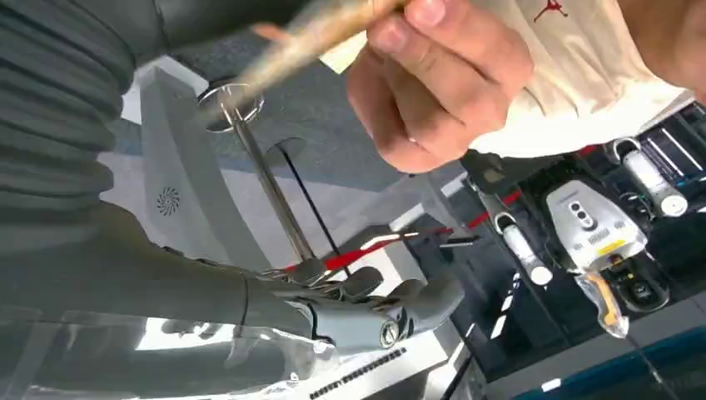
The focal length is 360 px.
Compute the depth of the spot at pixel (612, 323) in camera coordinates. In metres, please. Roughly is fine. 1.51 metres.
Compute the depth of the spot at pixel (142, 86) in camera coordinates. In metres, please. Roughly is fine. 1.28 metres.
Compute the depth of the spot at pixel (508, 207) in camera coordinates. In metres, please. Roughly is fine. 1.75 metres.
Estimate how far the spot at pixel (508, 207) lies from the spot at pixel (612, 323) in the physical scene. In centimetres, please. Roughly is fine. 64 centimetres.
